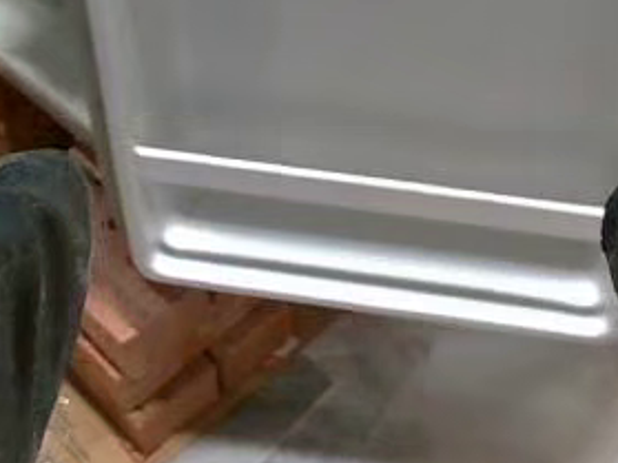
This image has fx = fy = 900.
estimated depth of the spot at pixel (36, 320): 8.1 cm
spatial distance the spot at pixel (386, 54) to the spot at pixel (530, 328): 23.4 cm
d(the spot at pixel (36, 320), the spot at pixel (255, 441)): 82.6 cm
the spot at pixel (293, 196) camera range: 57.7 cm
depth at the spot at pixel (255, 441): 88.4 cm
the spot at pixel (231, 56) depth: 52.1 cm
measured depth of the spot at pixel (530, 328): 63.0 cm
